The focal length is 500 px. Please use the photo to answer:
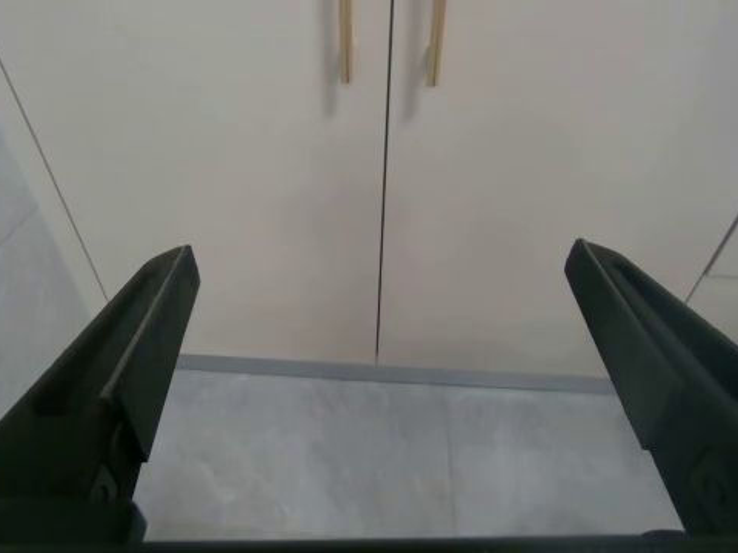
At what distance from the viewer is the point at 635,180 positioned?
55.2cm

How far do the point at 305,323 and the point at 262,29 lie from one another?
0.40m

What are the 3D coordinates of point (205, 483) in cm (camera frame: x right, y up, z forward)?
(-25.6, -32.2, 74.9)

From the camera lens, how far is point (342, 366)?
2.836 feet

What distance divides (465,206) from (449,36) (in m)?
0.19

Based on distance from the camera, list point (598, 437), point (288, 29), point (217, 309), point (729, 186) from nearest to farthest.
point (288, 29), point (729, 186), point (217, 309), point (598, 437)

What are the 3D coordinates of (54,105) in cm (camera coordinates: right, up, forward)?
(-34.3, 18.7, 52.0)

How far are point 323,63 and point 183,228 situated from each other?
0.28m

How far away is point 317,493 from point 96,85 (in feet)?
2.03

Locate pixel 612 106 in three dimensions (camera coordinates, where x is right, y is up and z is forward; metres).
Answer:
(0.240, 0.168, 0.500)

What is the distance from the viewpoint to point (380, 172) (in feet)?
1.84

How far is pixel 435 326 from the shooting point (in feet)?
2.37

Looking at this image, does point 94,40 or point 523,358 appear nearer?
point 94,40

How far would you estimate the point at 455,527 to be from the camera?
71.4 centimetres

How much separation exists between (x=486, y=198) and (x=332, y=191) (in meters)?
0.18

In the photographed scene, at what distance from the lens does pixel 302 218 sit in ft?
1.99

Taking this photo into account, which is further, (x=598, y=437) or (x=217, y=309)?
(x=598, y=437)

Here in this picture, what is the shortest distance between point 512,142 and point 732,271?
0.34 metres

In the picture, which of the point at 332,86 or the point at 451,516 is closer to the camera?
the point at 332,86

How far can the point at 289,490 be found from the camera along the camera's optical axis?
74.6 cm

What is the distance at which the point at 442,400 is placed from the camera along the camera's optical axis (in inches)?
34.18

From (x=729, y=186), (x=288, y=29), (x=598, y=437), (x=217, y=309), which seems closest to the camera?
(x=288, y=29)

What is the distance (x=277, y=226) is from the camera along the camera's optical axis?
0.61 meters
